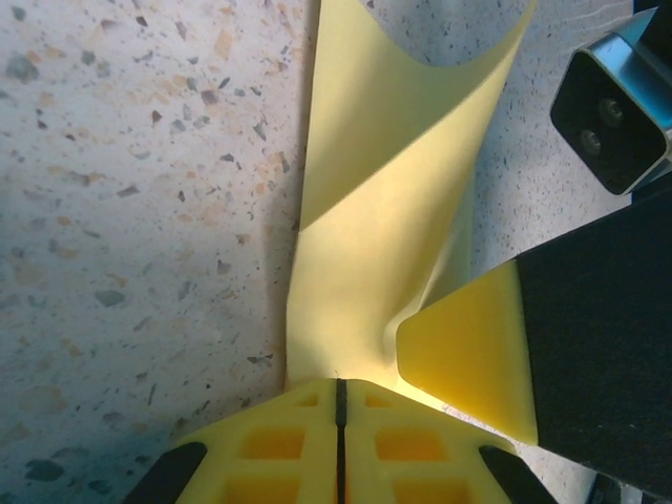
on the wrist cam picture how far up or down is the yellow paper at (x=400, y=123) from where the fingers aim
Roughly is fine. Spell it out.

up by five centimetres

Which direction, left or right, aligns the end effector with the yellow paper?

right

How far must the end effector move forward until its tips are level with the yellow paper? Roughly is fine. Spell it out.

five centimetres

